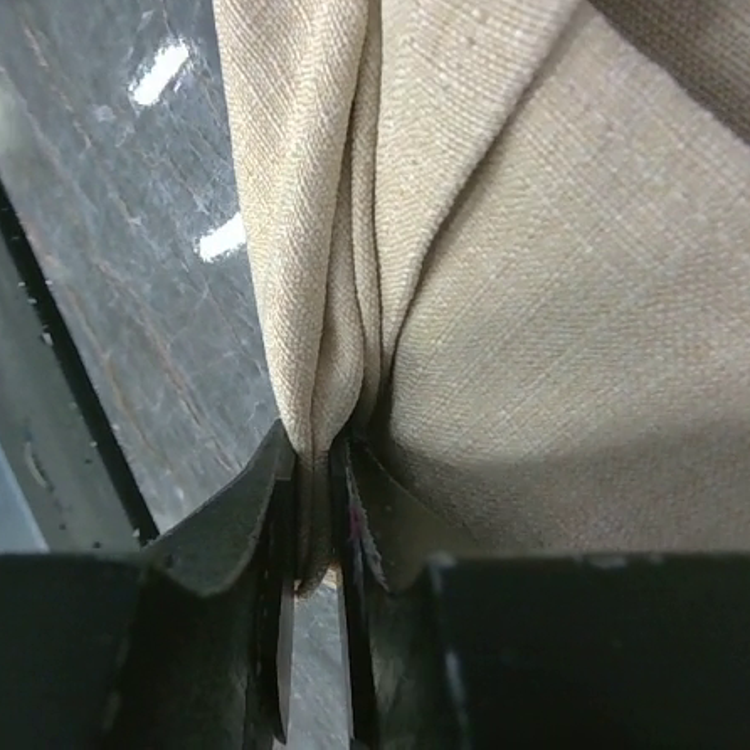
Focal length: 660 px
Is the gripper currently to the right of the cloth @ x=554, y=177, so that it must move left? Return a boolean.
false

